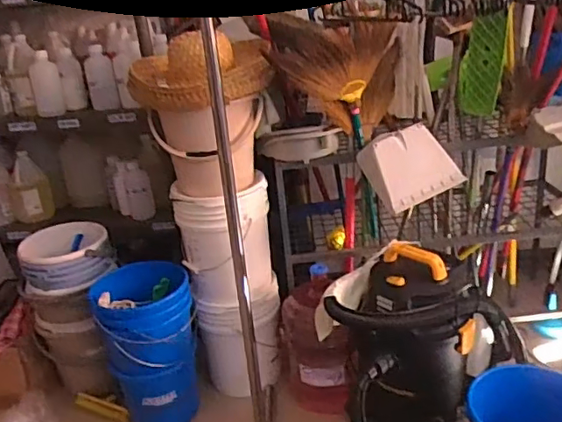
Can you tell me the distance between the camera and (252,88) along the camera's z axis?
1.500 m

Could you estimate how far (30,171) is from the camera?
2115mm

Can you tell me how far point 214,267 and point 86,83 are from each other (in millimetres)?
803

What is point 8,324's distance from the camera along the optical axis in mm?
1896

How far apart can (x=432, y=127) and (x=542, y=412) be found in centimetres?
91.0

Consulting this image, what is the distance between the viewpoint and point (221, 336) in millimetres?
1845

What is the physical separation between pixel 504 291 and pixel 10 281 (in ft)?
6.295

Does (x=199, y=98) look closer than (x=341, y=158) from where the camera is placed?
Yes

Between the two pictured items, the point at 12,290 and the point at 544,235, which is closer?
the point at 12,290

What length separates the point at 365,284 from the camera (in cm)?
157.0

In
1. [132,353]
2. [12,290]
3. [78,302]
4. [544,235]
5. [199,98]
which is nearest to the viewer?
[199,98]

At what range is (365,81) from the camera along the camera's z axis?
1.636 meters

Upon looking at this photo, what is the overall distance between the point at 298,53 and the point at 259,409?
103.3 cm

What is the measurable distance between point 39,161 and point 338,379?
1.391 m

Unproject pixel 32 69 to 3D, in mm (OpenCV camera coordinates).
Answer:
(-847, -482, 1874)

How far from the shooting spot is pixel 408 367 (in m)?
1.535

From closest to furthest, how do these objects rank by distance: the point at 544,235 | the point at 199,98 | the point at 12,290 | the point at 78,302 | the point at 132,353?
the point at 199,98, the point at 132,353, the point at 78,302, the point at 12,290, the point at 544,235

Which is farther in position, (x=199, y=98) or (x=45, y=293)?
(x=45, y=293)

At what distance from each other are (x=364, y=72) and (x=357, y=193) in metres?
0.523

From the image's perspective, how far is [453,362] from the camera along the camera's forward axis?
155.4cm

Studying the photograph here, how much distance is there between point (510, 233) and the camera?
1941mm

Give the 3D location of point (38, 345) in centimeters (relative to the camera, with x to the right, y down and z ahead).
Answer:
(-84.8, 47.1, 192.3)

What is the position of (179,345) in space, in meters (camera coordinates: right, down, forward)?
(-0.319, 0.420, 1.716)
